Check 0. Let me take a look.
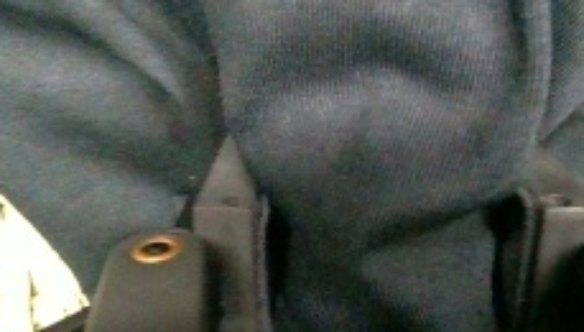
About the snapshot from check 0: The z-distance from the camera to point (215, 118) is 9 cm.
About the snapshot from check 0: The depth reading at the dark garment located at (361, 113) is 8 cm.
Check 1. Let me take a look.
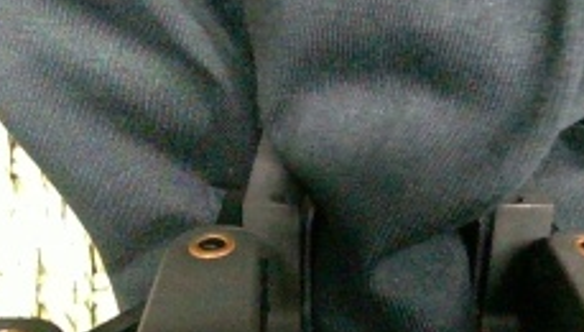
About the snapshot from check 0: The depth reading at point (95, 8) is 9 cm.
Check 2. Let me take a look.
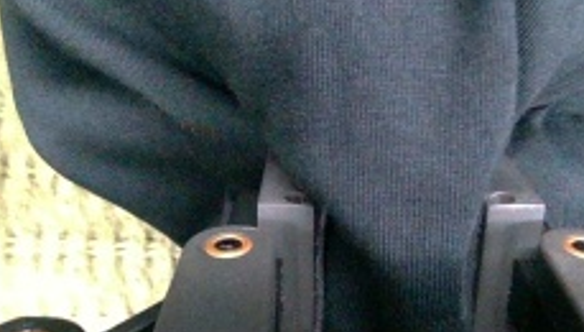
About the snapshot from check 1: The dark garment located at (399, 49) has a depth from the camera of 8 cm.
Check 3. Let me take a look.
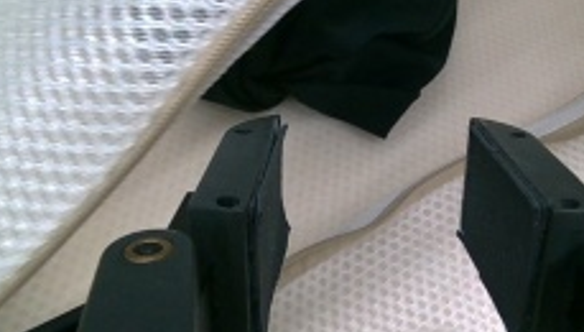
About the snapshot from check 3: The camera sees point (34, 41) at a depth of 15 cm.
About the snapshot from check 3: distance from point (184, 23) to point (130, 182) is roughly 9 cm
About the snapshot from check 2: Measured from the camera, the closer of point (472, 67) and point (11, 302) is point (472, 67).
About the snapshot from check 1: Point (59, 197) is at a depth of 10 cm.
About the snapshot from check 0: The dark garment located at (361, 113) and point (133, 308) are 4 cm apart.
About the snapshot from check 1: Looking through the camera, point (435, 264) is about 8 cm away.
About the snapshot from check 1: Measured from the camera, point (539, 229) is 8 cm away.
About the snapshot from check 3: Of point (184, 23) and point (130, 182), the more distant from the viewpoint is point (130, 182).
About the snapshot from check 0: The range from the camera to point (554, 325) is 8 cm.
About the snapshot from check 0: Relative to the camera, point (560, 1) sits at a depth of 8 cm.
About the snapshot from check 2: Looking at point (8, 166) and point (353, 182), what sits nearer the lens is point (353, 182).
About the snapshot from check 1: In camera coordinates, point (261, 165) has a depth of 9 cm.
